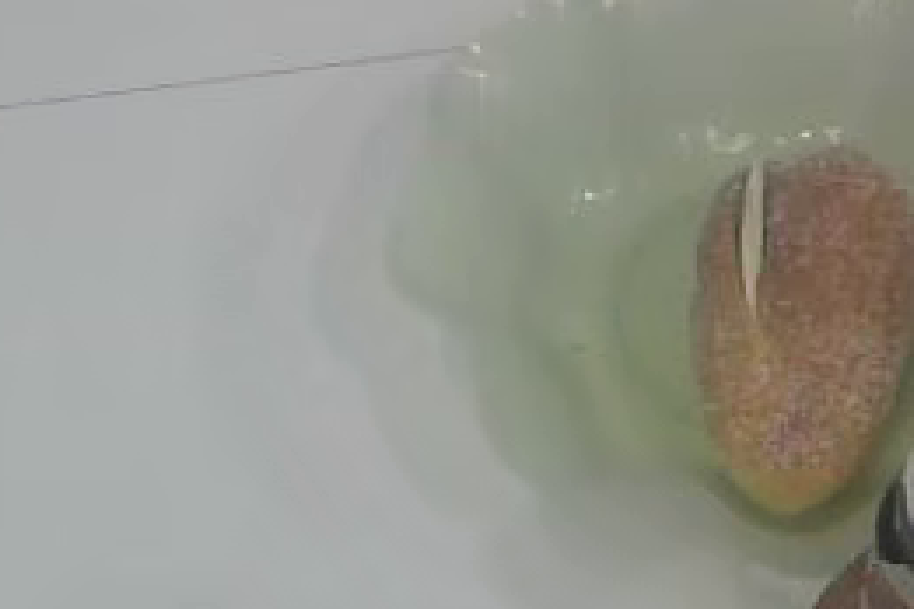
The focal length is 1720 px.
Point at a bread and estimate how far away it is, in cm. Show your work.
Location: (807, 341)
Edge pixels: (810, 155), (810, 505)
Size in pixels = 505 - 155 = 350 px
Real size ≈ 9.8 cm
Distance = focal length · real size / size in pixels = 1720 · 9.8 / 350 = 48.2 cm
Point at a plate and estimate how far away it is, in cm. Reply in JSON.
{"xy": [586, 127], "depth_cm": 53.7}
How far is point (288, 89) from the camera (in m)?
0.588
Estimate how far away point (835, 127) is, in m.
0.545
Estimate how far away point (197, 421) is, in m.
0.510
